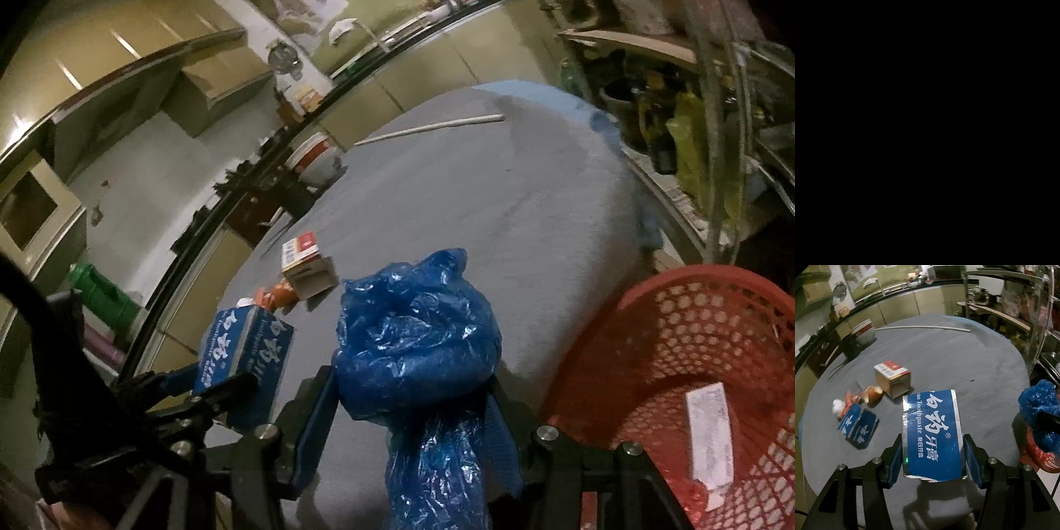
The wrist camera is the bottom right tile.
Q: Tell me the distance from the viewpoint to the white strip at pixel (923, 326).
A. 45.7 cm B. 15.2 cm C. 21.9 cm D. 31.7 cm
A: A
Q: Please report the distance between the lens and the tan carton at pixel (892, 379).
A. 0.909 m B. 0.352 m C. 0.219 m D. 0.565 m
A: C
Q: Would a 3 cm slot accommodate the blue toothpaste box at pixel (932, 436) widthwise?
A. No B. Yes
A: A
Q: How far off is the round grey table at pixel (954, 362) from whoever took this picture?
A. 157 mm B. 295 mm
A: B
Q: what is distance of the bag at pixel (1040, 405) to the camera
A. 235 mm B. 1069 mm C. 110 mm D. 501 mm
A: C
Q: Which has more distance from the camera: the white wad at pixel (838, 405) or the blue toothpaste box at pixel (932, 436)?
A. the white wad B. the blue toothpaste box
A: A
